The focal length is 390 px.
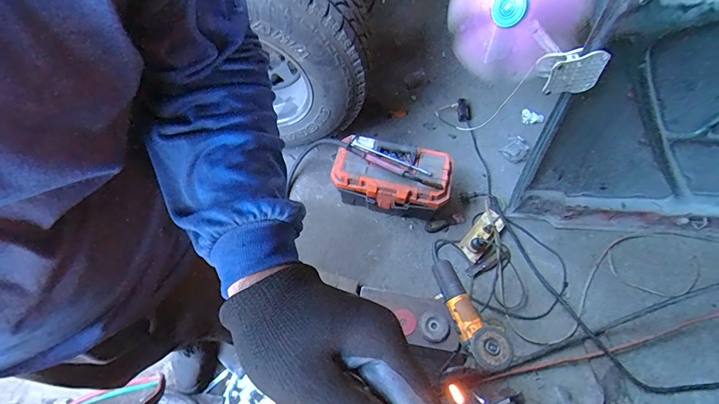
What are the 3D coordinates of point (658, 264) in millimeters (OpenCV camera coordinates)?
(1055, 220, 1372)

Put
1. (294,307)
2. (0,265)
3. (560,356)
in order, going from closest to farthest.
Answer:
1. (294,307)
2. (0,265)
3. (560,356)

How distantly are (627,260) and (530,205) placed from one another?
393 mm

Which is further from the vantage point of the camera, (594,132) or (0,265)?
(594,132)

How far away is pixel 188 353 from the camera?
3.744 ft

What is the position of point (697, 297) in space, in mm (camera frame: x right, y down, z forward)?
(1073, 303, 1237)

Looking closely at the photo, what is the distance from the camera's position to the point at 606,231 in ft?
4.61

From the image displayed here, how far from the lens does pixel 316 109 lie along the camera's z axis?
49.58 inches

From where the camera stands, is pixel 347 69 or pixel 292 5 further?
pixel 347 69

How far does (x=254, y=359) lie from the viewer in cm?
21.6

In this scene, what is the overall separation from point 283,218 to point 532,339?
1234mm

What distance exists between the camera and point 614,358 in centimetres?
119.7

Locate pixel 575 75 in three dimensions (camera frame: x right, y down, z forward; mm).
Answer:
(493, -288, 889)

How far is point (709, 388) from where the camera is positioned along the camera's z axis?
1197mm

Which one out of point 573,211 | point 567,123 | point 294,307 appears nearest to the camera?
point 294,307

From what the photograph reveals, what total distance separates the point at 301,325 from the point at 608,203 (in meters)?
1.45

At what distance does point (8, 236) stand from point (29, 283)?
3.8cm

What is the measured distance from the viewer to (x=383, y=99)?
5.464 ft

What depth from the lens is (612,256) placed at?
138.7 cm

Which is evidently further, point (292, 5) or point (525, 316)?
point (525, 316)

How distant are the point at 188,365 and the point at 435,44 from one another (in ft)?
5.08

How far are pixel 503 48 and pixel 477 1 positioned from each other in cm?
15.4

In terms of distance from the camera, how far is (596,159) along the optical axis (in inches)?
47.95
